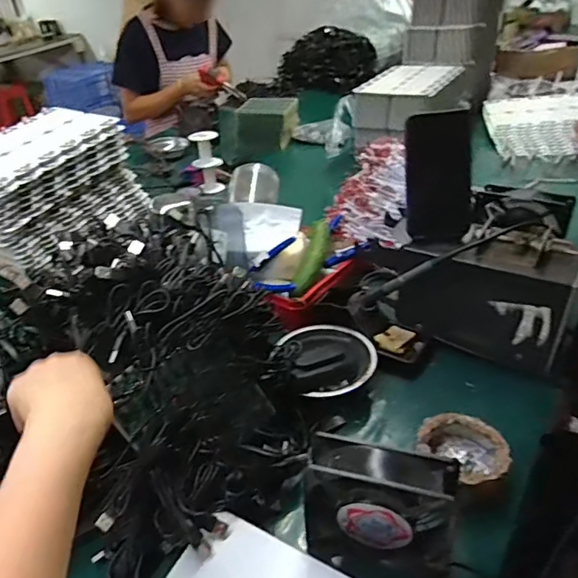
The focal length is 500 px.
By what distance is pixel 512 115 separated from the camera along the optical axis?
4.870 feet

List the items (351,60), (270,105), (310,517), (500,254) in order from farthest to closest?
(351,60) → (270,105) → (500,254) → (310,517)

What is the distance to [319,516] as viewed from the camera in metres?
0.463

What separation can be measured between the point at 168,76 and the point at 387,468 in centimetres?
170.4

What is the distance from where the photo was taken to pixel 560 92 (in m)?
1.591

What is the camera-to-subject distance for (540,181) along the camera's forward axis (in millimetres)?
1205

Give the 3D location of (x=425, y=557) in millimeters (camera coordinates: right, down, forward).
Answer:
(115, 234, 455)

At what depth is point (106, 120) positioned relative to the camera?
0.889 meters

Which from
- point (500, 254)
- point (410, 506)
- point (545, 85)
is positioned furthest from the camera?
point (545, 85)

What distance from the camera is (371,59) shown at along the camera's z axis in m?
1.961

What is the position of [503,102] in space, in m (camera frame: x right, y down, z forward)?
(0.585, -0.523, 1.536)

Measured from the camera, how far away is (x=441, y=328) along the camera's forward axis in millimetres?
692

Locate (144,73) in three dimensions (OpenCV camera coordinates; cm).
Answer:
(-52.6, -77.3, 176.7)

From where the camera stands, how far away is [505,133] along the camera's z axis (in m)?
1.414

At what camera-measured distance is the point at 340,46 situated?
192.1 cm

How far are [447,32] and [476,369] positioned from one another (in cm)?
106.9

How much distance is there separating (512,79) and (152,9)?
1.195 m

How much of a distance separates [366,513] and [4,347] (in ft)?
1.168

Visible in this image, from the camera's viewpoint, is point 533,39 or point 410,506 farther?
point 533,39

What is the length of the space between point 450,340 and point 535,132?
95.7 cm

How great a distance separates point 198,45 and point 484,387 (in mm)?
1653

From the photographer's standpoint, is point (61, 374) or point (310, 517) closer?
point (61, 374)

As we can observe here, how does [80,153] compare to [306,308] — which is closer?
[306,308]
